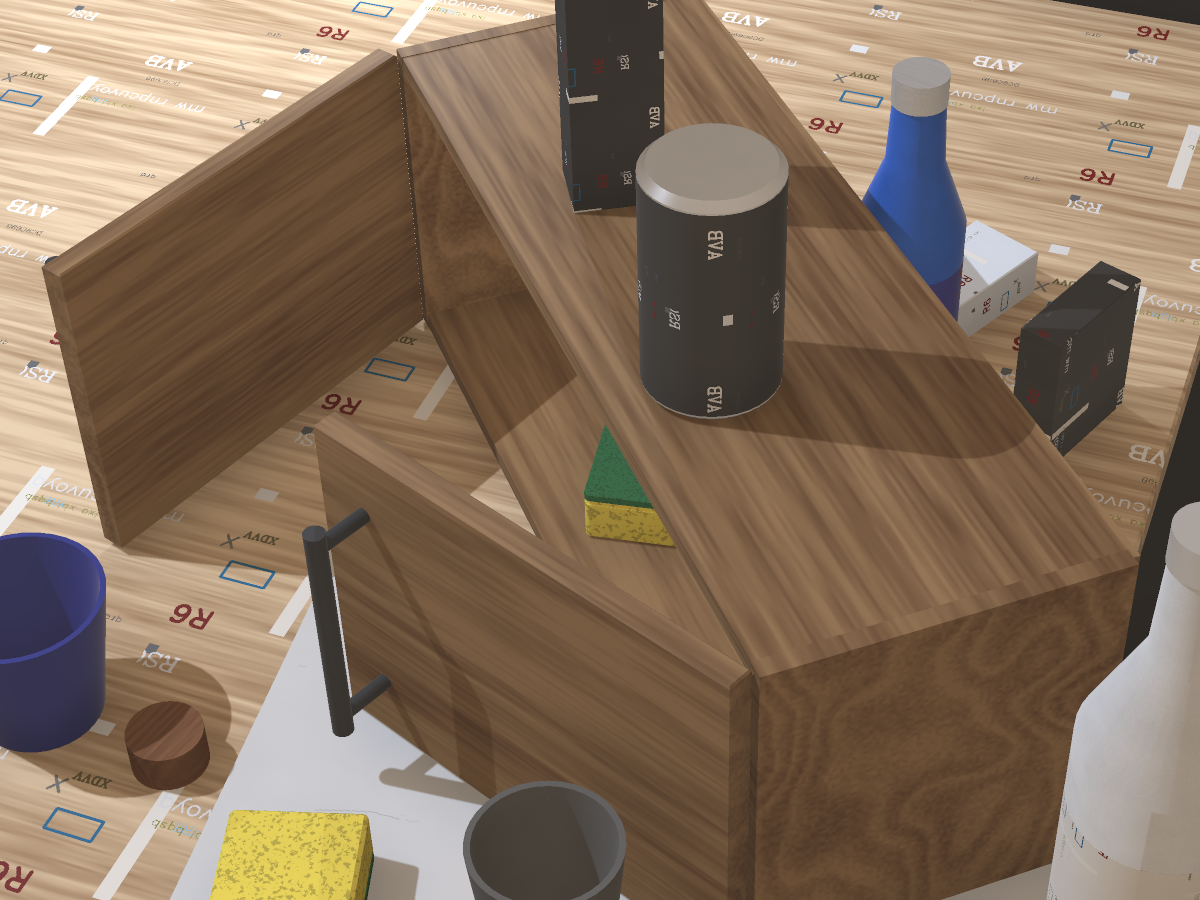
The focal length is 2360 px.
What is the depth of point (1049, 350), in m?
1.273
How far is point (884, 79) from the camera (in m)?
1.629
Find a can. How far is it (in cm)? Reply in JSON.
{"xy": [711, 269], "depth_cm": 101.3}
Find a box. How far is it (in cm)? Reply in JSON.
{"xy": [1078, 355], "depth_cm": 128.7}
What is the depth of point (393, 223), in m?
1.373
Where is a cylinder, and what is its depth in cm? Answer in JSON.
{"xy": [167, 745], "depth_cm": 116.4}
